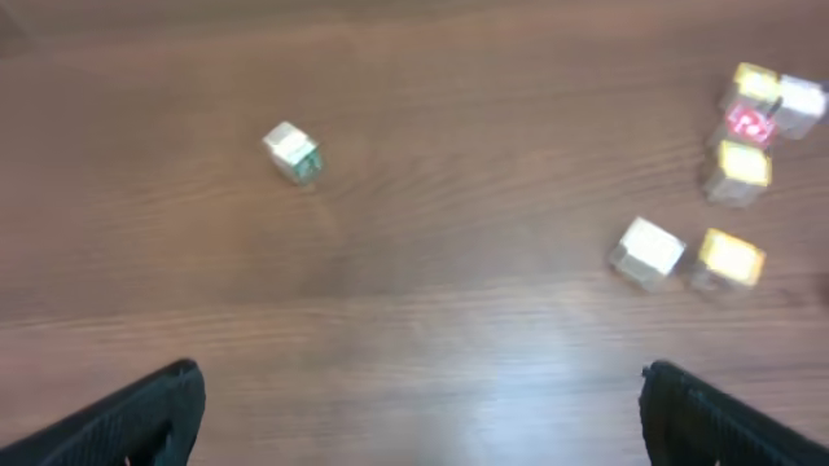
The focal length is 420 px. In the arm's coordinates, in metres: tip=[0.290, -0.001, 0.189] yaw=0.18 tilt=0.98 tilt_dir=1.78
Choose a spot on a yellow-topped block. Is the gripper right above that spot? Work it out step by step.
Yellow-topped block: pixel (732, 258)
Spot straight below the gripper: (427, 441)
Offset right in the picture ≈ 0.210 m
Offset up in the picture ≈ 0.109 m
Picture right, in the arm's axes = (cos(yaw), sin(yaw)) = (cos(0.18), sin(0.18)) = (0.984, 0.179)
Picture up, in the arm's axes = (-sin(yaw), cos(yaw)) = (-0.179, 0.984)
Move = offset right × picture right + offset up × picture up = 0.210 × (0.984, 0.179) + 0.109 × (-0.179, 0.984) = (0.187, 0.145) m
Target = tip + move = (0.290, -0.001) + (0.187, 0.145) = (0.477, 0.144) m
Distance to move = √(0.187² + 0.145²) = 0.237 m
Lined up (within 0.02 m)? 0.237 ≥ 0.02, so no
